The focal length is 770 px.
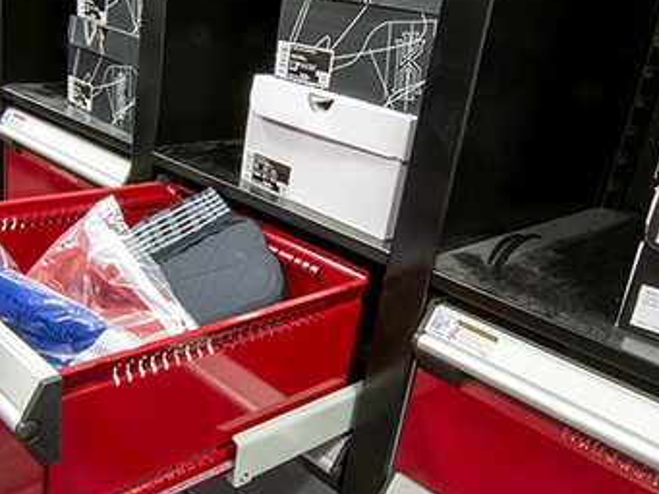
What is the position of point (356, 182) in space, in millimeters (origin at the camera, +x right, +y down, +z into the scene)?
(35, -90, 1085)

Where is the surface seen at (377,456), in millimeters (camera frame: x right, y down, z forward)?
(63, 289, 1077)

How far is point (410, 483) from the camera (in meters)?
1.06

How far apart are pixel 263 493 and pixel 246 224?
49 centimetres

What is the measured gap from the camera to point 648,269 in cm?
86

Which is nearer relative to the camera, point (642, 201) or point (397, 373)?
point (397, 373)

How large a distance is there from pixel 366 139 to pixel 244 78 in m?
0.50

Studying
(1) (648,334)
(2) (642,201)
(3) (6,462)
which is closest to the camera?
(3) (6,462)

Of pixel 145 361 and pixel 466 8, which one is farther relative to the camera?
pixel 466 8

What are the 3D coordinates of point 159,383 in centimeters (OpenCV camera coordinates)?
(-18, 14, 77)

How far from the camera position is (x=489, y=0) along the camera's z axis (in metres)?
0.88

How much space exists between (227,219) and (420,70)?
1.21 feet

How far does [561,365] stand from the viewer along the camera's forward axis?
88 cm

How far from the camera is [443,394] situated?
98 centimetres

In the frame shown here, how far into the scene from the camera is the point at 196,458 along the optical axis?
0.88 m

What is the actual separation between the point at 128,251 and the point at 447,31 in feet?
1.64

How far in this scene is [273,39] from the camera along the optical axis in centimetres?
149

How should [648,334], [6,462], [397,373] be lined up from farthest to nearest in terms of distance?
1. [397,373]
2. [648,334]
3. [6,462]

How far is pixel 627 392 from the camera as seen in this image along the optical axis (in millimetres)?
838

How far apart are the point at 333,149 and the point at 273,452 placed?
0.43 m

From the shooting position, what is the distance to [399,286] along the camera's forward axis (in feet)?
3.32

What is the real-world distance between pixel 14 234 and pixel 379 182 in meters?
0.54

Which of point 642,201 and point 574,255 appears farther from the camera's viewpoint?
point 642,201
